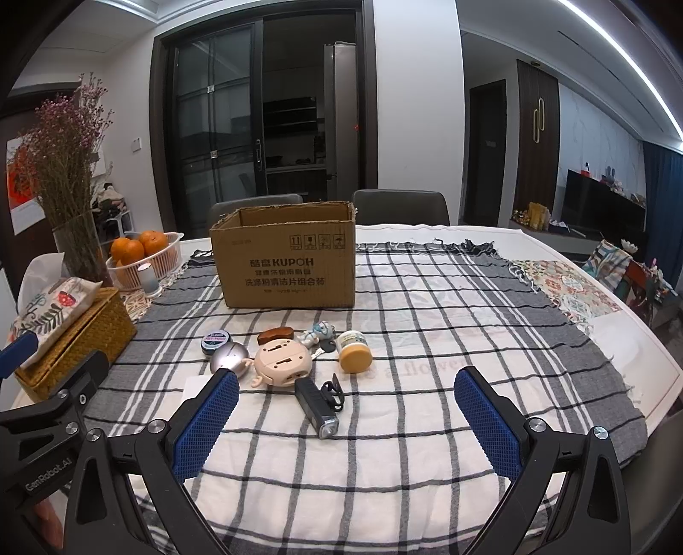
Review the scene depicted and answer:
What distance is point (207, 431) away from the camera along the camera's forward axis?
0.240ft

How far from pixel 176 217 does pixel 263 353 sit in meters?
1.940

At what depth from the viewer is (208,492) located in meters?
0.175

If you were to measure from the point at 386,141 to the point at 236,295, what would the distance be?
1.438 meters

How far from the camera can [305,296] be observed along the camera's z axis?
1.398 feet

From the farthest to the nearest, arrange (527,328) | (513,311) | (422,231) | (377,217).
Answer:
(377,217) → (422,231) → (513,311) → (527,328)

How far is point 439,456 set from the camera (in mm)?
215

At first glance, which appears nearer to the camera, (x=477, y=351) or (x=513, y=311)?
(x=477, y=351)

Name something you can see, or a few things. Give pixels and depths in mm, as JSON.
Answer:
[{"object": "checked cloth", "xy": [427, 342], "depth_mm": 366}, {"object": "astronaut keychain", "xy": [318, 333], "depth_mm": 361}, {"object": "black flashlight", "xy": [318, 406], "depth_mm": 248}, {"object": "pink toy", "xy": [282, 363], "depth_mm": 292}, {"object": "yellow-lidded jar", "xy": [354, 352], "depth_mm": 304}]

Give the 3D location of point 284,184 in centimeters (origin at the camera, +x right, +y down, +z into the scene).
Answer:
(-82.6, -149.4, 331.4)

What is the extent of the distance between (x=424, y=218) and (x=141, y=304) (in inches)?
36.43

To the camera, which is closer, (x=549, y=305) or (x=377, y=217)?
(x=549, y=305)

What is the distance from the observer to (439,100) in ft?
4.149

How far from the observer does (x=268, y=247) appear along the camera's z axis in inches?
15.04

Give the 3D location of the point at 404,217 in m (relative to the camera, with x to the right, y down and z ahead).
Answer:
(0.213, -0.279, 0.909)

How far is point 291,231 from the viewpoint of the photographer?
1.204 ft

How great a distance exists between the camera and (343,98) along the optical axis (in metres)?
1.446

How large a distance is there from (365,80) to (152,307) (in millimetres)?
1616
